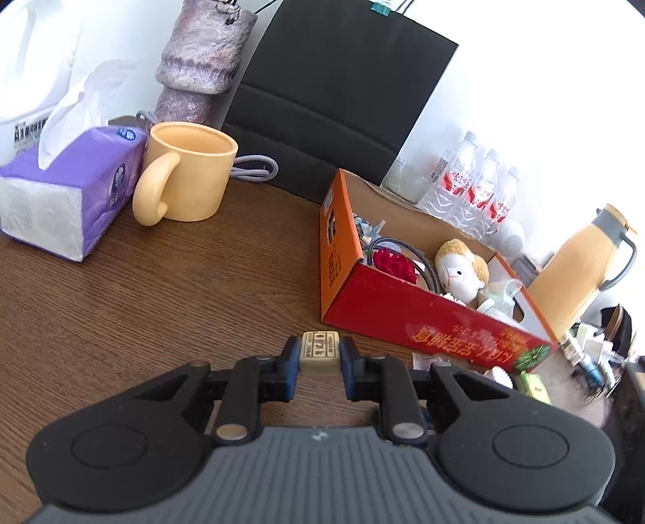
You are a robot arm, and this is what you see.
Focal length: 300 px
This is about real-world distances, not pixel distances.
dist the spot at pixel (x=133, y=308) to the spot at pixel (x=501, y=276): 20 inches
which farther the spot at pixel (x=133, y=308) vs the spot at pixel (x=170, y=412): the spot at pixel (x=133, y=308)
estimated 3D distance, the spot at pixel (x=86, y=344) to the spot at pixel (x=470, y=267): 18 inches
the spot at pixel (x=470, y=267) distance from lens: 16 inches
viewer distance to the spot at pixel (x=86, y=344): 6 inches
